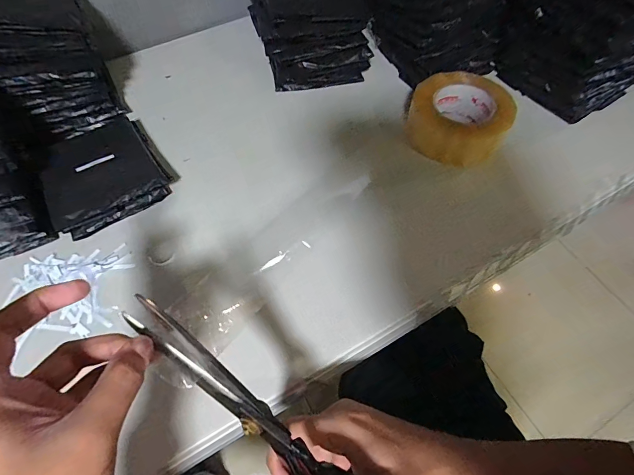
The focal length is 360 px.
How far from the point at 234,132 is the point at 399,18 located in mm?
305

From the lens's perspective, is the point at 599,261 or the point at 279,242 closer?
the point at 279,242

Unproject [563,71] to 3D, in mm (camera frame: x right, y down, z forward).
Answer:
(342, -230, 497)

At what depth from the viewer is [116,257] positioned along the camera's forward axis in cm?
41.7

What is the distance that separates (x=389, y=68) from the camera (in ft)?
1.943

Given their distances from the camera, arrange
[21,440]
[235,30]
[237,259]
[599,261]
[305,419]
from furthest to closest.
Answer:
[599,261] > [235,30] > [237,259] > [305,419] > [21,440]

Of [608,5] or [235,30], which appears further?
[235,30]

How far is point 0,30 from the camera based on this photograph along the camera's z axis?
39.8 cm

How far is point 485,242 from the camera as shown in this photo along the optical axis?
43.6 cm

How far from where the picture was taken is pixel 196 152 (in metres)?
0.499

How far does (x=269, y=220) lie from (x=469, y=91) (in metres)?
0.333

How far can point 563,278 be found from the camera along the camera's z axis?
1.241 meters

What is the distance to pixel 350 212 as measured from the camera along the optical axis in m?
0.463

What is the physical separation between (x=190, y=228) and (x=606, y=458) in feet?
1.577

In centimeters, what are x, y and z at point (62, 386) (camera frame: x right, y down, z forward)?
(-15.1, 8.9, 21.5)

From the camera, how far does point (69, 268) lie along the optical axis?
40.9cm

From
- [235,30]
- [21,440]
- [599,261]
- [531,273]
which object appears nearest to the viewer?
[21,440]

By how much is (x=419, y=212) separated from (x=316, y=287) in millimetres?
177

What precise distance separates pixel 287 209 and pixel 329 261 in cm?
8.7

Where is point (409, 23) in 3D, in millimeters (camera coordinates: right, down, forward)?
(137, -316, 528)

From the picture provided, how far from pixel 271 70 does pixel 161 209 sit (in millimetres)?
290

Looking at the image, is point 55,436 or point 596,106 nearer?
point 55,436

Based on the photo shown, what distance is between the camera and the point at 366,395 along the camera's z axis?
58.2 cm
